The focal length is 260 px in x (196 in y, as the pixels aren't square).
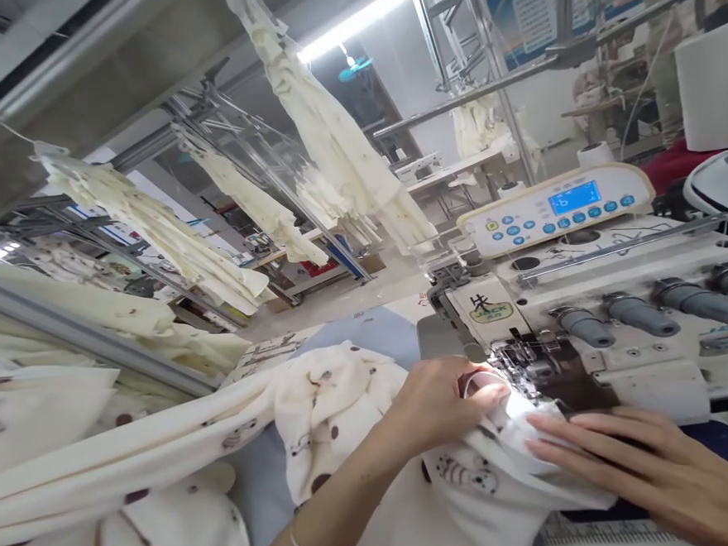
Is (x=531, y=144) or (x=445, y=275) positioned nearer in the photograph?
(x=445, y=275)

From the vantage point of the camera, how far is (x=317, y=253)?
1694 millimetres

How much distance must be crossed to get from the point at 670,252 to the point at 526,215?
106 millimetres

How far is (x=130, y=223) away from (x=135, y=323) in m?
0.673

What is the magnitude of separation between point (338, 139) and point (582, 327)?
929 millimetres

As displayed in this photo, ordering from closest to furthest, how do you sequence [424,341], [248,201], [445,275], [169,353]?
[445,275] → [424,341] → [169,353] → [248,201]

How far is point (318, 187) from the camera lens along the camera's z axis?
8.713 ft

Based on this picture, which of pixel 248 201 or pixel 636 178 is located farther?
pixel 248 201

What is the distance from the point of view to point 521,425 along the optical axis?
0.649ft

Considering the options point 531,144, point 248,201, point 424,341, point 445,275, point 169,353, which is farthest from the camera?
point 531,144

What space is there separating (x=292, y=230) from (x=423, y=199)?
50.07 inches

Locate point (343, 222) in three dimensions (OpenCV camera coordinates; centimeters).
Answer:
(-20.9, -73.6, 287.1)

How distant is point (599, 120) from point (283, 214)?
2424mm

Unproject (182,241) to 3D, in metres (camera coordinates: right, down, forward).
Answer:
(-0.752, -0.177, 1.152)

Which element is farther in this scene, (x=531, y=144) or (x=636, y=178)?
(x=531, y=144)

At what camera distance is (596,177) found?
0.204 m

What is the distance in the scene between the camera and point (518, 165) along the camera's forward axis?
6.459 feet

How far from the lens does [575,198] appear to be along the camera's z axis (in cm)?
21.9

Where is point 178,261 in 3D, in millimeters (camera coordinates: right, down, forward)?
(-778, -65, 1165)

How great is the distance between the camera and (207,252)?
46.52 inches

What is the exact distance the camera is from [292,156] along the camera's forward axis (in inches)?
95.81

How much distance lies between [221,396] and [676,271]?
518mm

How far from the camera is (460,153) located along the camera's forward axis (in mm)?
2424
